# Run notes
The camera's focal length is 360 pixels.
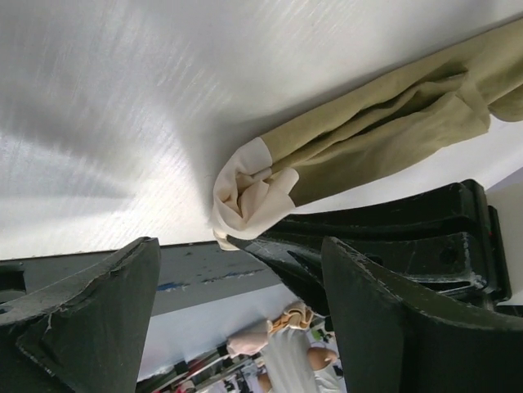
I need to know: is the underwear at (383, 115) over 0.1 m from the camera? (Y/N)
Y
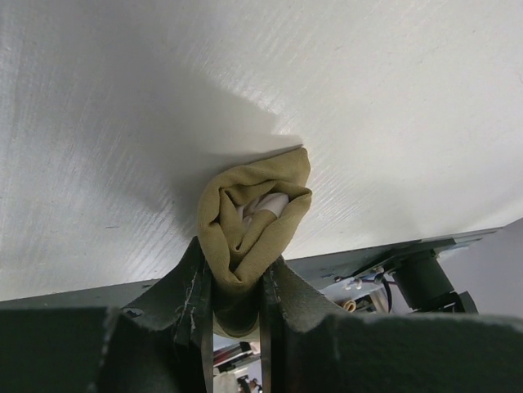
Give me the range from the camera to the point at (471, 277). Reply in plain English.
About 0.729 m.
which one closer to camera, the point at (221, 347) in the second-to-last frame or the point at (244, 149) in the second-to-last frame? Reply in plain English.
The point at (244, 149) in the second-to-last frame is closest.
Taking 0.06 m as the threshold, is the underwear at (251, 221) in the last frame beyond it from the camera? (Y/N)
Y
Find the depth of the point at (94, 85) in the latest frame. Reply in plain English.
0.073 m from the camera.
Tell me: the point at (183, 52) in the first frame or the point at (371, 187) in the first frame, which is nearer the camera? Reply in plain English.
It's the point at (183, 52) in the first frame.
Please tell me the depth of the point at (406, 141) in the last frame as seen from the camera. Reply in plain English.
About 0.159 m from the camera.
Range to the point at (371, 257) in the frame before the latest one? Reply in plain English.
It's 0.181 m away.
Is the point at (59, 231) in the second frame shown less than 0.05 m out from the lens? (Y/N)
N
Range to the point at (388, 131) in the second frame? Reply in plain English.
I'd say 0.143 m.
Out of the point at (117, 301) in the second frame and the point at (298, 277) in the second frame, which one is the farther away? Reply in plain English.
The point at (117, 301) in the second frame is more distant.
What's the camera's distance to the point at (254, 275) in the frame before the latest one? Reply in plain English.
Looks like 0.392 m.
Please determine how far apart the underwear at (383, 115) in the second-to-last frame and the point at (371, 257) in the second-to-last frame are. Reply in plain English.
About 0.072 m, straight-line.
